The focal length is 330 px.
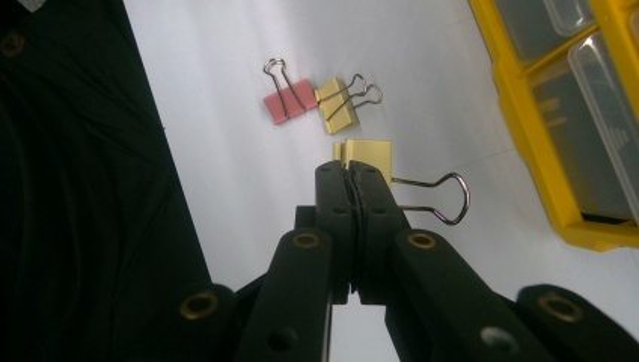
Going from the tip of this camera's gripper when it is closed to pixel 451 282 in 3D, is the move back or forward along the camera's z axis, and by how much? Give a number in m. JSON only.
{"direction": "back", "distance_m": 0.050}

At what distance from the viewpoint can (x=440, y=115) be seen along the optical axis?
284 millimetres

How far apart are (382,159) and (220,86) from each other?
0.21 meters

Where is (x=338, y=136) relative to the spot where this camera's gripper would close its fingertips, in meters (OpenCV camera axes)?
(0.009, -0.049, 0.179)

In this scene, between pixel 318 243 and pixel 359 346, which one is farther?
pixel 359 346

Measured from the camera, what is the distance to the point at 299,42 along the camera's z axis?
297 mm

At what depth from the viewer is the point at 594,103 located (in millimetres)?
183

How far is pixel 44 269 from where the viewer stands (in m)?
0.32

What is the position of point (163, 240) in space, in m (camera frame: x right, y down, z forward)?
(-0.181, 0.068, 0.381)

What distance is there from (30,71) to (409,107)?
0.42 meters

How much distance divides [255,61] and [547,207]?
0.906ft

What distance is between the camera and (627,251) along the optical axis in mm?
266

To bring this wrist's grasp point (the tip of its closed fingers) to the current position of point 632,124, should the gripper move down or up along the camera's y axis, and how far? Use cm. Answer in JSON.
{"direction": "up", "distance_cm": 3.9}

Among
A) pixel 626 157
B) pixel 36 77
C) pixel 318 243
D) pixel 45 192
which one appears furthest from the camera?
pixel 36 77

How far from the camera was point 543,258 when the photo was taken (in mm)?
272

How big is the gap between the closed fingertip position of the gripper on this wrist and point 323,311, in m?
0.06

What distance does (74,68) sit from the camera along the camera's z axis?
1.219 ft

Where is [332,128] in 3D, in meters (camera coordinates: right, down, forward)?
(0.012, -0.046, 0.284)

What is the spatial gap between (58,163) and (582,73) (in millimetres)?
446

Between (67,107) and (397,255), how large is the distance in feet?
1.43

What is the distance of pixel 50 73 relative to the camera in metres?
0.37

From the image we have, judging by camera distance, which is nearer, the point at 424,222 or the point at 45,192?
the point at 424,222

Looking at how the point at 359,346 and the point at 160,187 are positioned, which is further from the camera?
the point at 160,187

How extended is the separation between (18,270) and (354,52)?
1.205 feet

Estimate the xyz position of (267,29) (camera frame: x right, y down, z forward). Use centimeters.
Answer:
(-4.6, -14.0, 30.0)

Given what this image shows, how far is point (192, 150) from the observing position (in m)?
0.30

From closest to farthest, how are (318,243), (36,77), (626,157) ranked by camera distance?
1. (318,243)
2. (626,157)
3. (36,77)
